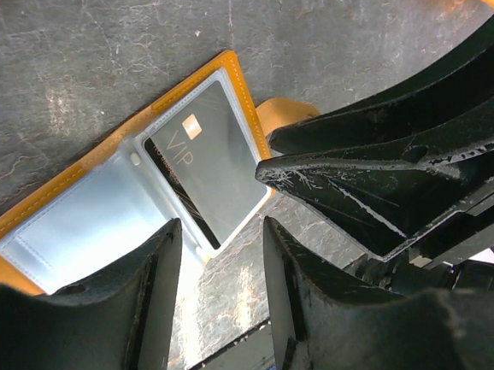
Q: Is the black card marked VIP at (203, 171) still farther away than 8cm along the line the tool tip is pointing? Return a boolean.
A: false
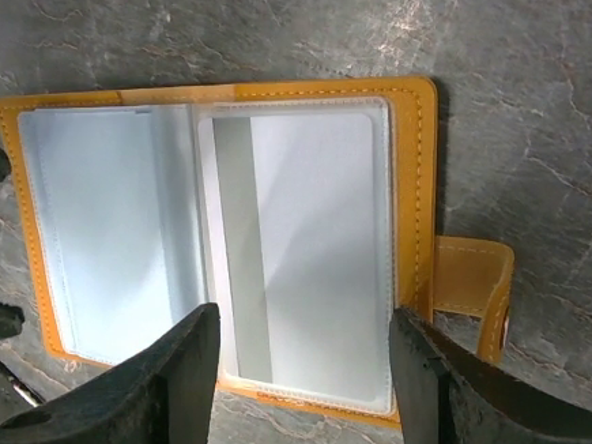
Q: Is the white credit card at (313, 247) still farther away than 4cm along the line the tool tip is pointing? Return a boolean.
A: false
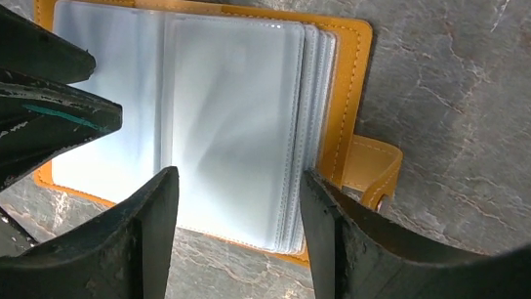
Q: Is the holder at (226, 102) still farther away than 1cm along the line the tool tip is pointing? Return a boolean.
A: true
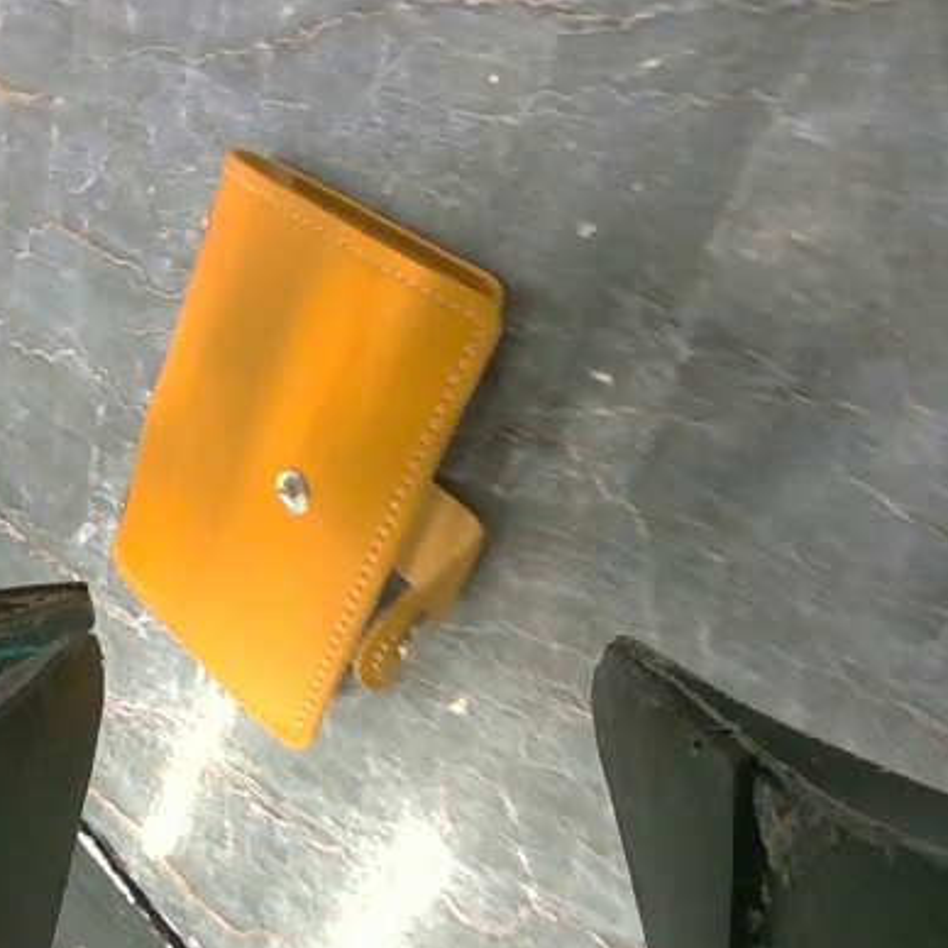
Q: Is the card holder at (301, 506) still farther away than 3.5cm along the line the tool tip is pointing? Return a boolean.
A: true
